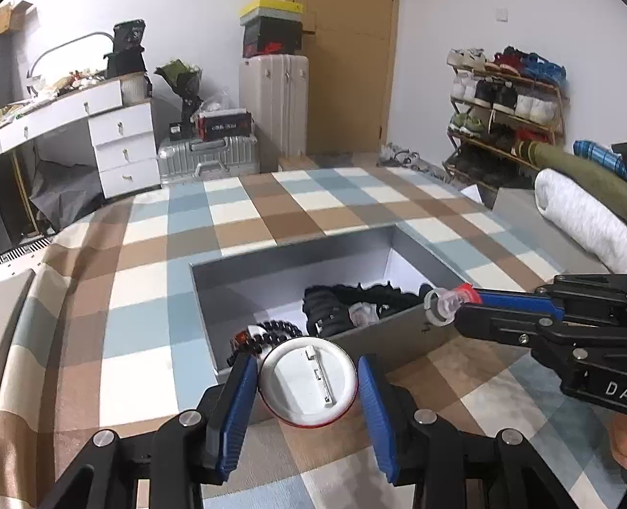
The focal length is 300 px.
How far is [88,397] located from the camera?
156 millimetres

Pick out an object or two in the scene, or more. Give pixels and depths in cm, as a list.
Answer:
- round pin badge [307,381]: 11.5 cm
- plaid bedcover [152,297]: 25.4 cm
- grey box [408,335]: 18.3 cm

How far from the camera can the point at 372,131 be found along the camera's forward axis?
2.27 metres

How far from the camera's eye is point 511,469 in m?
0.05

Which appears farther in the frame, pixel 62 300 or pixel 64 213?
pixel 64 213

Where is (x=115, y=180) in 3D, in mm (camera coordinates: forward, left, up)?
(1300, 1040, 423)

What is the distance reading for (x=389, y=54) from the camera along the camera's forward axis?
1.93 metres

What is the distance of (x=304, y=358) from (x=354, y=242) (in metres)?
0.14

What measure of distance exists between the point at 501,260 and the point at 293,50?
62.89 inches

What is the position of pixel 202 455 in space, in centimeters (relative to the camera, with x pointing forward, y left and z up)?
(6.1, 2.9, -5.2)

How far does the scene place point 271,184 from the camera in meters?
0.50

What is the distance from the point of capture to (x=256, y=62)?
1293 millimetres

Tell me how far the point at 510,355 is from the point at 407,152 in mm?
2014

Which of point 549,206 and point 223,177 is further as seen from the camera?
point 223,177

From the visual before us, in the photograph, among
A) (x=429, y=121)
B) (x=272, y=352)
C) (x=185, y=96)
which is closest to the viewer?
(x=272, y=352)

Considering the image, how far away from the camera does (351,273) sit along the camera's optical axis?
0.27 metres

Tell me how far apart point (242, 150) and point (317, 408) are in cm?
134.4

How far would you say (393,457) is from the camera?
0.202ft
